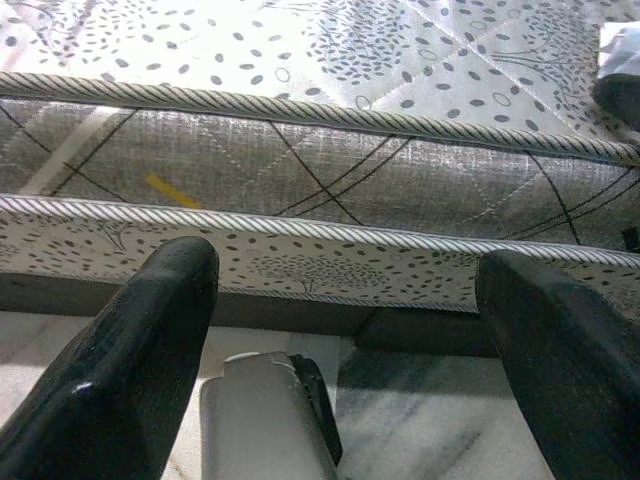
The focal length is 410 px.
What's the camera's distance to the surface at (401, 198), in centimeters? About 21.8 cm.
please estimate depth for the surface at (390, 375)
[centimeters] About 55.0 cm.
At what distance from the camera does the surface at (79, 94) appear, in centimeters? About 19.2 cm.
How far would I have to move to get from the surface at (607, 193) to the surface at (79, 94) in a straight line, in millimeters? About 273 mm.
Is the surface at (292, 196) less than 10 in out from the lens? Yes.
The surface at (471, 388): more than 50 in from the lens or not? No.
